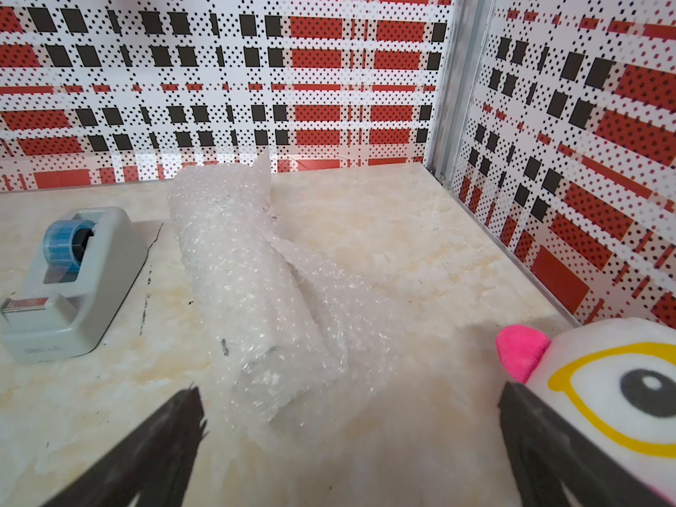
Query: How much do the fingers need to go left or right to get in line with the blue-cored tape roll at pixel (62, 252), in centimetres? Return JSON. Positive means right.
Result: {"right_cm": -21.7}
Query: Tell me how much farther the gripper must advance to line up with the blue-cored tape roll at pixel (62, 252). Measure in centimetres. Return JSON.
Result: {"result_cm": 14.0}
